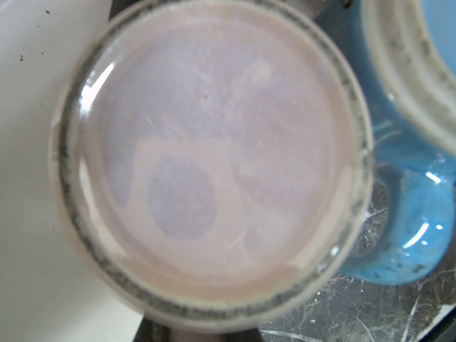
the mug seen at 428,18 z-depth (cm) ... 6
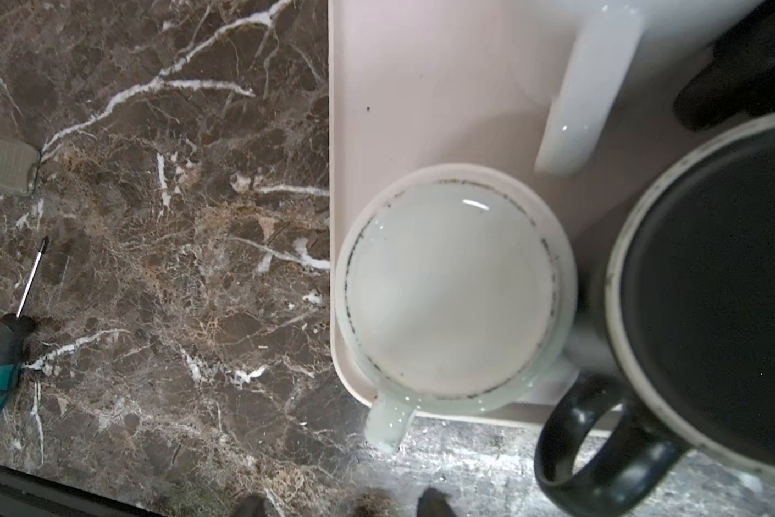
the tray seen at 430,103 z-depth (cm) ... 20
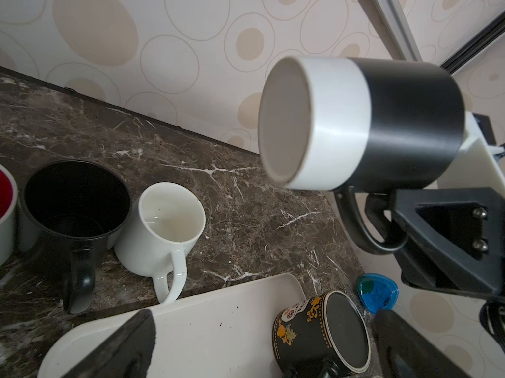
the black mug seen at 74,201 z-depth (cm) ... 25
